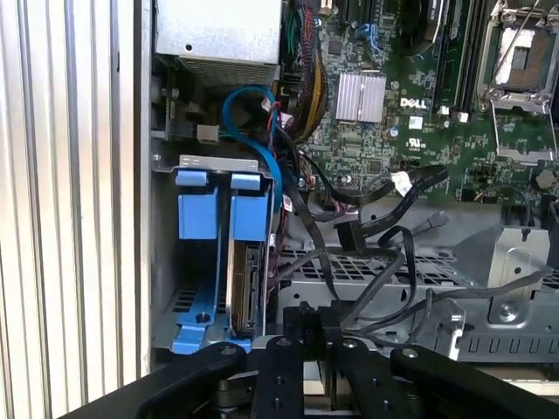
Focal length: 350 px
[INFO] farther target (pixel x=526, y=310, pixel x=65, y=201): Pixel x=65, y=201.
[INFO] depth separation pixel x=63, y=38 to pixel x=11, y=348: 0.053 m.
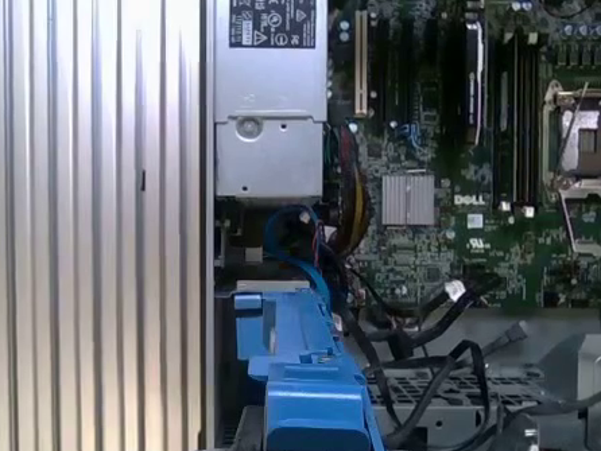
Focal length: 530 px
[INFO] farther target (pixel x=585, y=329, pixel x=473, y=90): Pixel x=585, y=329.
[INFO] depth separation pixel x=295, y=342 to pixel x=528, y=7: 0.303 m.
